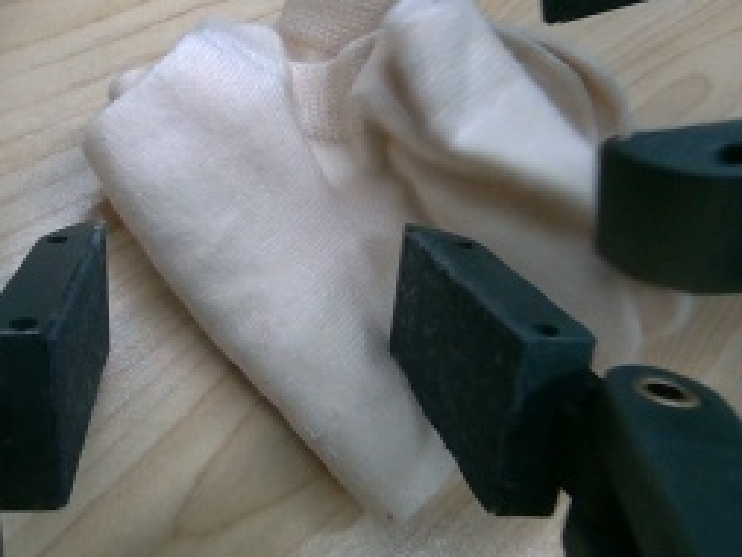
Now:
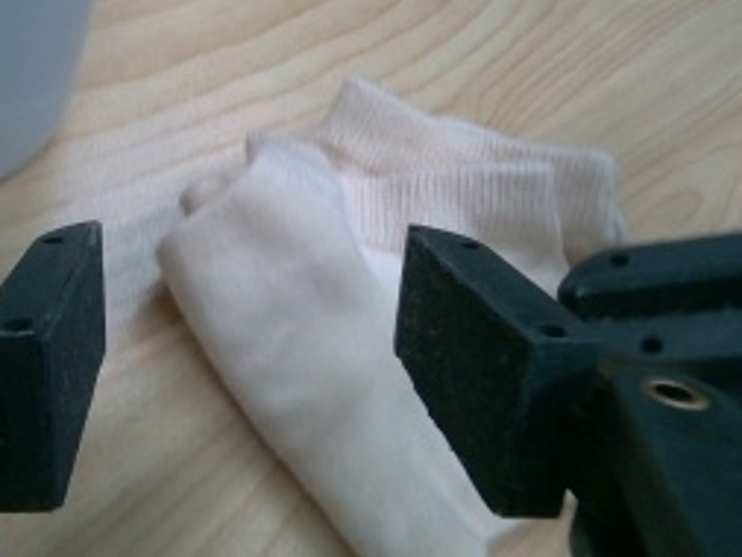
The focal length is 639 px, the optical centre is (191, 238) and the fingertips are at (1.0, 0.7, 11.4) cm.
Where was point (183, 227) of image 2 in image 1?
[107, 115]
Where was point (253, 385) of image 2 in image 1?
[195, 280]
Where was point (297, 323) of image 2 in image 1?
[241, 213]
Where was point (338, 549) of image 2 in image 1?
[297, 450]
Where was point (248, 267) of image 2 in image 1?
[182, 152]
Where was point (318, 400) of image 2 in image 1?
[267, 291]
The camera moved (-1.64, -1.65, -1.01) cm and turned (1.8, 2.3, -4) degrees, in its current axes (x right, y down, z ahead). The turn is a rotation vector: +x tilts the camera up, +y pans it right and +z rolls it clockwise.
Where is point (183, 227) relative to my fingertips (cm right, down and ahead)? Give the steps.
In image 1: (107, 115)
Lens distortion: small
Corrected for the turn = (107, 115) rotated by (-1.8, -2.3, 4) degrees = (89, 129)
Disparity in y = 129 - 227 = -98 px
Pixels from centre = 129 - 238 = -109 px
Depth = (focal length * move down - pixels from centre * move ahead) / disparity = (639 * (-1.65) - (-109) * (-1.01)) / (-98) = (-1054.35 - 110.09) / (-98) = -1164.44 / (-98) = 11.9 cm
Right of the camera = (x - centre x) * depth / focal length = (183 - 191) * 11.9 / 639 = -0.1 cm
Down from the camera = (y - centre y) * depth / focal length = (227 - 238) * 11.9 / 639 = -0.2 cm
From the fingertips = (right, down, depth) - fingertips = (-0.1, -0.2, 11.9) - (1.0, 0.7, 11.4) = (-1.1, -0.9, 0.5) cm
Between the fingers? maybe
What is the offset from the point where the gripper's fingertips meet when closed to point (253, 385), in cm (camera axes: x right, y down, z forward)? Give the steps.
In image 1: (195, 280)
Lens distortion: small
Corrected for the turn = (195, 280) rotated by (-1.8, -2.3, 4) degrees = (166, 300)
Disparity in x = 166 - 253 = -87 px
Pixels from centre = 166 - 191 = -25 px
Depth = (focal length * move right - pixels from centre * move ahead) / disparity = (639 * (-1.64) - (-25) * (-1.01)) / (-87) = (-1047.96 - 25.25) / (-87) = -1073.21 / (-87) = 12.3 cm
Right of the camera = (x - centre x) * depth / focal length = (253 - 191) * 12.3 / 639 = 1.2 cm
Down from the camera = (y - centre y) * depth / focal length = (385 - 238) * 12.3 / 639 = 2.8 cm
From the fingertips = (right, down, depth) - fingertips = (1.2, 2.8, 12.3) - (1.0, 0.7, 11.4) = (0.2, 2.1, 0.9) cm
Between the fingers? no
